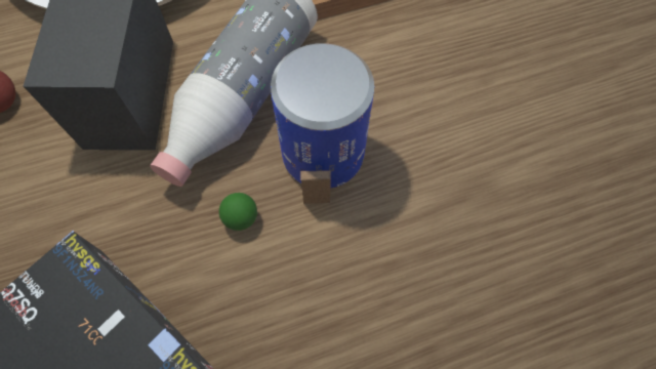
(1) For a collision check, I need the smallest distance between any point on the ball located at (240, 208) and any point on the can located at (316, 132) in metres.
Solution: approximately 0.041 m
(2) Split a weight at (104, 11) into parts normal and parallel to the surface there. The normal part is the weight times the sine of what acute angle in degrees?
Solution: approximately 90 deg
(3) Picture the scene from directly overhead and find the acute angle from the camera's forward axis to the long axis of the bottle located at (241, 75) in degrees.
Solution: approximately 26 deg
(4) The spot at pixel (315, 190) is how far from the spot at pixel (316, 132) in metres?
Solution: approximately 0.073 m
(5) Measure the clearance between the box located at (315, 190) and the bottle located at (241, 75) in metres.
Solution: approximately 0.070 m
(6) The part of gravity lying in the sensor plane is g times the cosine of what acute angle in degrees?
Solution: approximately 66 deg
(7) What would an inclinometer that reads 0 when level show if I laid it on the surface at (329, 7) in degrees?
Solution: approximately 90 deg
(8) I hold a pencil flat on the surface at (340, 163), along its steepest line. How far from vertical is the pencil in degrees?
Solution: approximately 0 deg
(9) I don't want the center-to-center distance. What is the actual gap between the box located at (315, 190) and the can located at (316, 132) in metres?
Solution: approximately 0.004 m
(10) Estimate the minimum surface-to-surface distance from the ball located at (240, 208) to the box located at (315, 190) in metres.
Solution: approximately 0.039 m
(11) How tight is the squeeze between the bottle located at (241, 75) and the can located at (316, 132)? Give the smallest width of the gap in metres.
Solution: approximately 0.027 m
